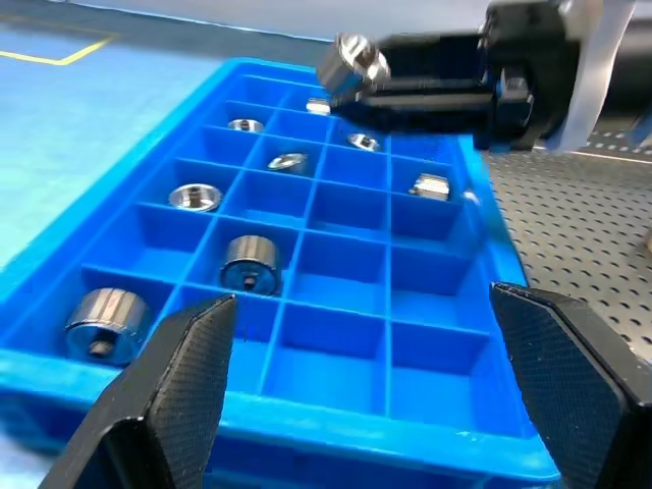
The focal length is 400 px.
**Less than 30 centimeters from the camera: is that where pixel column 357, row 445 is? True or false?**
true

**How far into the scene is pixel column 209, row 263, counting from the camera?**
approximately 22.3 centimeters

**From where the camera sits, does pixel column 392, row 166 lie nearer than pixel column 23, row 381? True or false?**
false

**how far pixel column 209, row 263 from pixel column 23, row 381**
approximately 10.6 centimeters

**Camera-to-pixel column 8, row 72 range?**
approximately 42.5 centimeters

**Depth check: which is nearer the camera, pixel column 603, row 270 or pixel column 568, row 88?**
pixel column 568, row 88

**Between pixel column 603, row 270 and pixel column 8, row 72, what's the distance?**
approximately 60.1 centimeters

